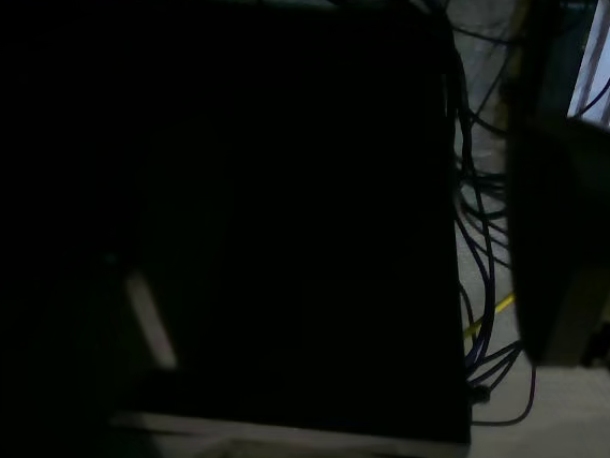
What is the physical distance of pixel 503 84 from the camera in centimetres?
63.5

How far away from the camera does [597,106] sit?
622mm

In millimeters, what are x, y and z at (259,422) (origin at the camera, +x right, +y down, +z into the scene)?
(-18, 84, 268)

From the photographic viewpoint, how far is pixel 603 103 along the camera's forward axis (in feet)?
2.033

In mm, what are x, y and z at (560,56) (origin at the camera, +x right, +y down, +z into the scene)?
(272, -184, 580)

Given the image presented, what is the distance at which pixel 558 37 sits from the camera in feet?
1.861

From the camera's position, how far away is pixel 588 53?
1.928 feet

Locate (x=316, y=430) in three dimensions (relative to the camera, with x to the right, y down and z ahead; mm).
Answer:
(7, 88, 264)

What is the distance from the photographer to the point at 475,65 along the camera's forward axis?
2.078 feet

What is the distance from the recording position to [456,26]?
61.2cm

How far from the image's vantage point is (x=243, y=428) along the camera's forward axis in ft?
0.887

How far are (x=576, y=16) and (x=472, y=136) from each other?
0.183m

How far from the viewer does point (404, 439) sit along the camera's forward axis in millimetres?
260
